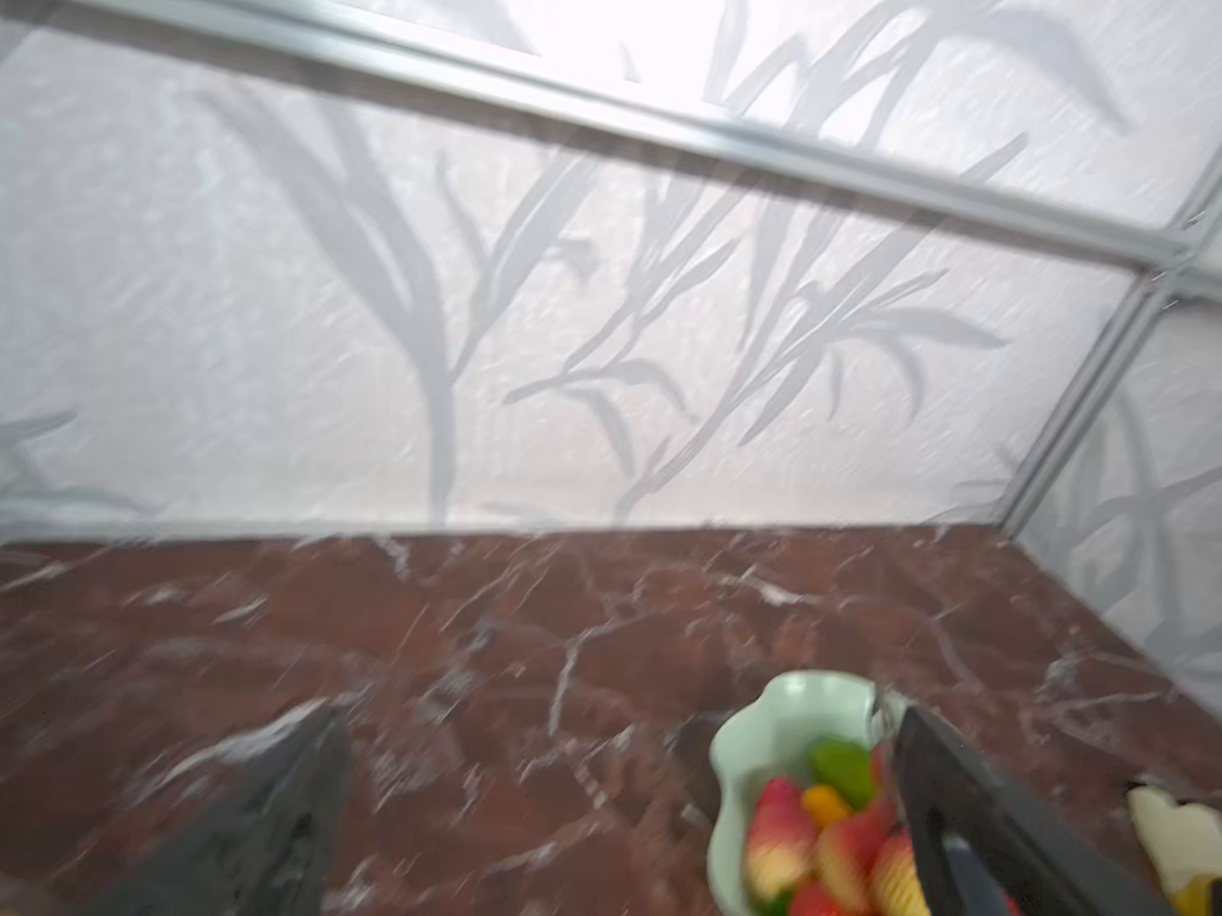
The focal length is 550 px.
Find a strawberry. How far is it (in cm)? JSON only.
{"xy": [780, 844], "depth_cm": 31.2}
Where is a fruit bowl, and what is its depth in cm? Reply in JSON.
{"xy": [807, 705], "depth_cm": 41.2}
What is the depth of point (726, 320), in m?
0.568
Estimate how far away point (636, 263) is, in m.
0.513
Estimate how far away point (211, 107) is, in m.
0.379
